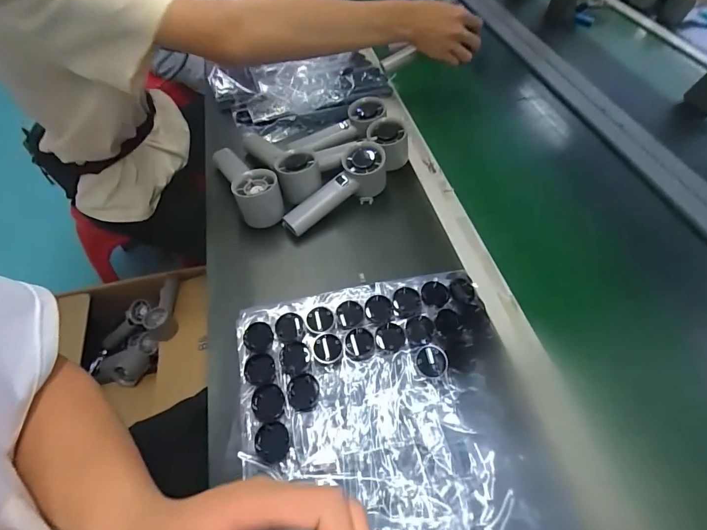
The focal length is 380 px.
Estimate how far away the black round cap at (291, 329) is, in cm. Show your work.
Opposite edges: (290, 312), (290, 342)
Actual size ≈ 3.1 cm
Size in pixels = 342 − 312 = 30 px
Distance = focal length × actual size / size in pixels = 380 × 3.1 / 30 = 39.3 cm
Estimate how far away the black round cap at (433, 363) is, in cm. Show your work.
Opposite edges: (431, 344), (431, 378)
Actual size ≈ 3.2 cm
Size in pixels = 378 − 344 = 34 px
Distance = focal length × actual size / size in pixels = 380 × 3.2 / 34 = 35.8 cm
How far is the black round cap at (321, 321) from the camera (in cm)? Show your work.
Opposite edges: (306, 319), (334, 319)
Actual size ≈ 2.9 cm
Size in pixels = 334 − 306 = 28 px
Distance = focal length × actual size / size in pixels = 380 × 2.9 / 28 = 39.4 cm
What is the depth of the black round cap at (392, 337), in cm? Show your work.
Opposite edges: (391, 322), (392, 352)
Actual size ≈ 3.0 cm
Size in pixels = √((392 − 391)² + (352 − 322)²) = 30 px
Distance = focal length × actual size / size in pixels = 380 × 3.0 / 30 = 38.0 cm
